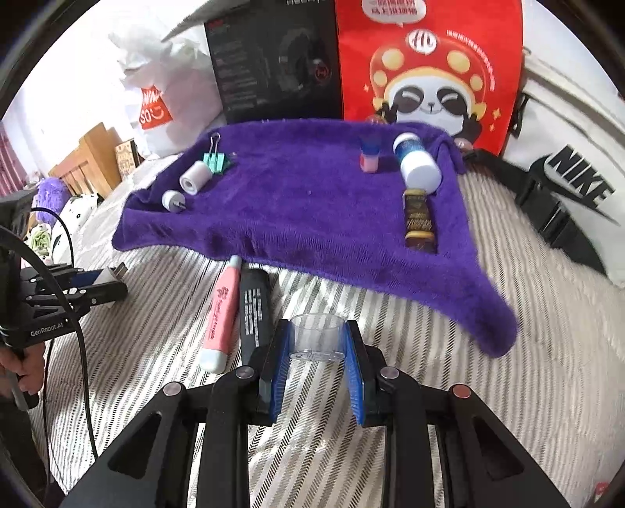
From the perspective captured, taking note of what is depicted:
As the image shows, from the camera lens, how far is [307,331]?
0.366 feet

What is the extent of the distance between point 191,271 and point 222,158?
0.534 feet

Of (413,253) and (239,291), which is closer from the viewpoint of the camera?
(413,253)

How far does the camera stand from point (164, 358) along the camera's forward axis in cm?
14.0

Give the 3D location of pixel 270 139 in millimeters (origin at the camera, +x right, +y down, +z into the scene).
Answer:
(-64, -175, 295)

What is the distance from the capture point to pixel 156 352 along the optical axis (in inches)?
5.61

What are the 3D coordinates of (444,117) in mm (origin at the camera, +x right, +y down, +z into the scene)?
(157, -184, 226)

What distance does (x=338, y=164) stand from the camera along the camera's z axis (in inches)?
9.94

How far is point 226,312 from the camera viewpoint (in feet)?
0.484

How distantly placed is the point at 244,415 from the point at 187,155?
0.327 metres

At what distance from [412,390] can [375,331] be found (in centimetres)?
7.6

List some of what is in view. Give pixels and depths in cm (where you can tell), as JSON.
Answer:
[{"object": "small clear plastic cup", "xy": [317, 335]}, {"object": "pink pen", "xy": [221, 313], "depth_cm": 14.6}, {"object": "white Nike bag", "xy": [574, 187]}, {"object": "black bar", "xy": [254, 308], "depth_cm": 14.8}]

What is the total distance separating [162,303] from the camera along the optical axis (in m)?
0.169

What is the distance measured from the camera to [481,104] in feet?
0.624

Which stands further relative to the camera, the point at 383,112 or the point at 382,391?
the point at 383,112

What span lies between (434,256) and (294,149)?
9.34 inches

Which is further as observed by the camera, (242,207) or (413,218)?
(242,207)

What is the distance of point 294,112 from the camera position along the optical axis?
310mm
